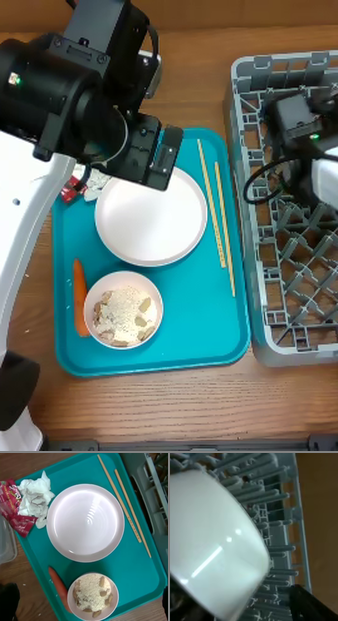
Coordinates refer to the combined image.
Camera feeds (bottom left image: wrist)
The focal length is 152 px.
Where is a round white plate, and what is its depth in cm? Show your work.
Location: (85, 522)
Edge pixels: (85, 484), (85, 562)
Size in the image = 562 - 484 = 78 px
True size ≈ 18.7 cm
Depth = focal length * true size / size in the image = 152 * 18.7 / 78 = 36.4 cm
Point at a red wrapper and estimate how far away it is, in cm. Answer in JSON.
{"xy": [9, 505], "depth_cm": 34.4}
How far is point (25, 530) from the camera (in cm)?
34.6
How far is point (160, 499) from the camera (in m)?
0.289
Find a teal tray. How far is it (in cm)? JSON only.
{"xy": [147, 570], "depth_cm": 40.1}
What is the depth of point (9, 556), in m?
0.355
